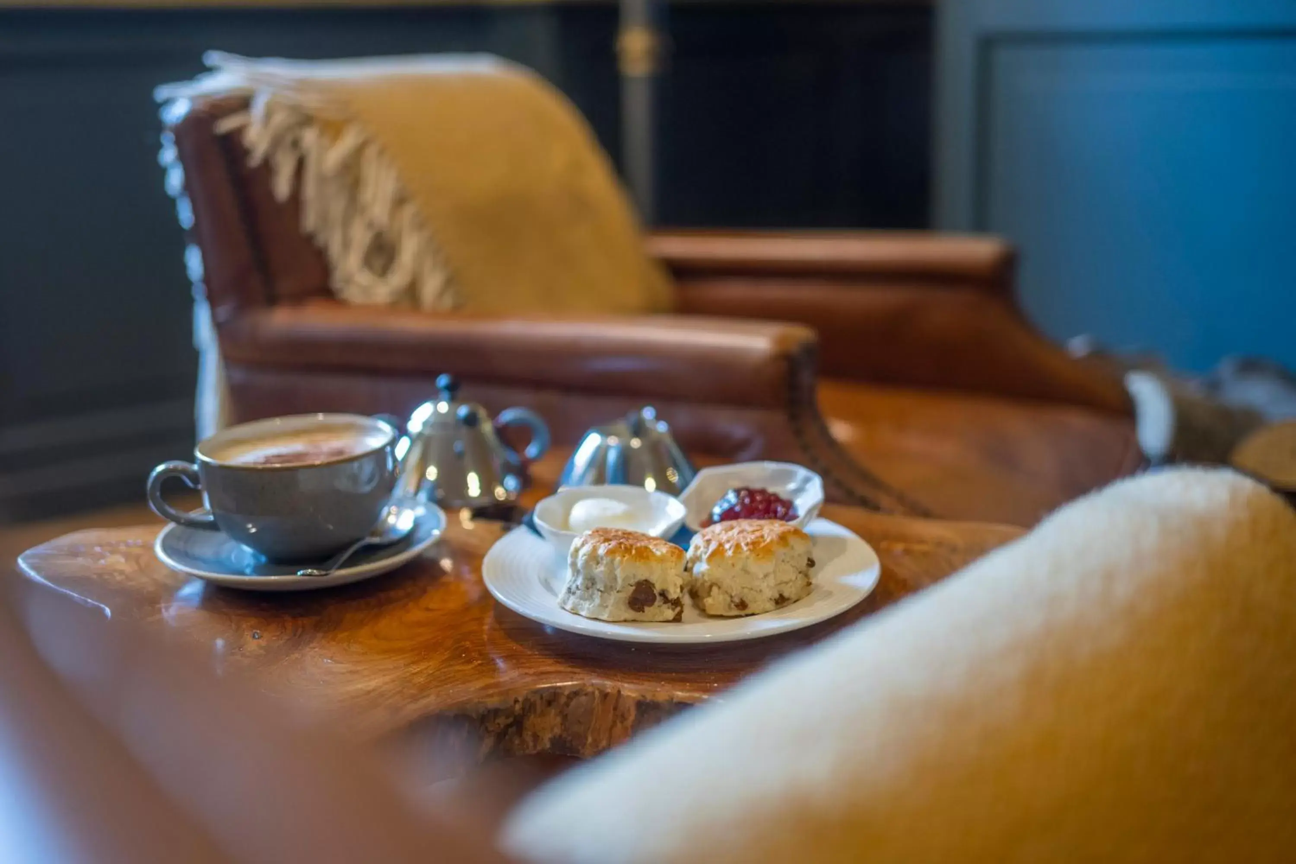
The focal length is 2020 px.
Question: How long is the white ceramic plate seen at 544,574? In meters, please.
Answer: 0.223

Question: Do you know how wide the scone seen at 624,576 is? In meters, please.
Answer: 0.065

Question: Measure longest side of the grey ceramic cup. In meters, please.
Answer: 0.147

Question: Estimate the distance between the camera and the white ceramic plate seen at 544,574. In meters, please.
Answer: 1.215

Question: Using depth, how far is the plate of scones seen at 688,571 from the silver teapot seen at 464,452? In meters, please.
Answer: 0.289

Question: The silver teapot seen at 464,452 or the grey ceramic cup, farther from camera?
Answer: silver teapot

